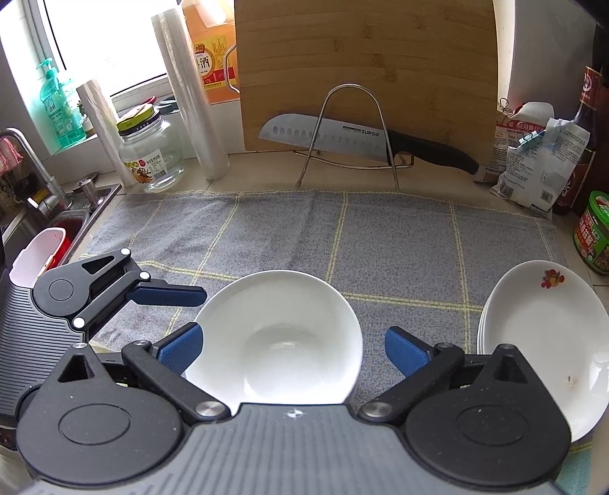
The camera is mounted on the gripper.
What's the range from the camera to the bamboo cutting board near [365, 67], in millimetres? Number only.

286

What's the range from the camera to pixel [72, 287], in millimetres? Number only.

136

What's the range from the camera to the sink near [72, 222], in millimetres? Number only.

498

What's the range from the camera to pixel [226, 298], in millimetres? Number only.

198

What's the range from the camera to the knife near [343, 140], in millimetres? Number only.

341

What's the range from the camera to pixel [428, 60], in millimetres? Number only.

257

